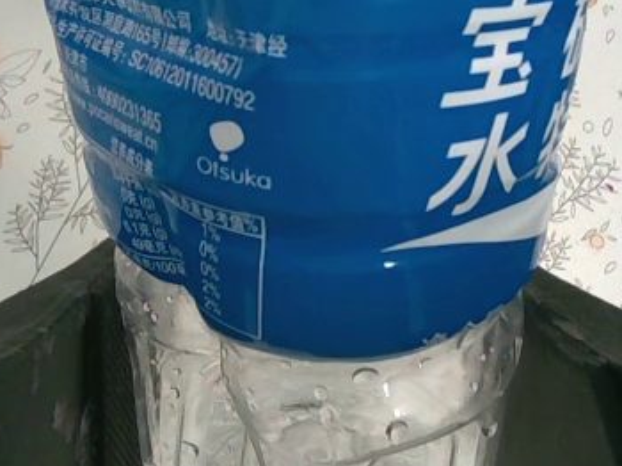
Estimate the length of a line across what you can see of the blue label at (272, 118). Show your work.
Real size ≈ 5.4 cm
Endpoints: (71, 104), (557, 139)
Size in pixels = √((557 - 71)² + (139 - 104)²) = 487 px
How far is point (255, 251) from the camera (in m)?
0.071
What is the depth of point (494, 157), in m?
0.070
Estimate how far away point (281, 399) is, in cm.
8.5
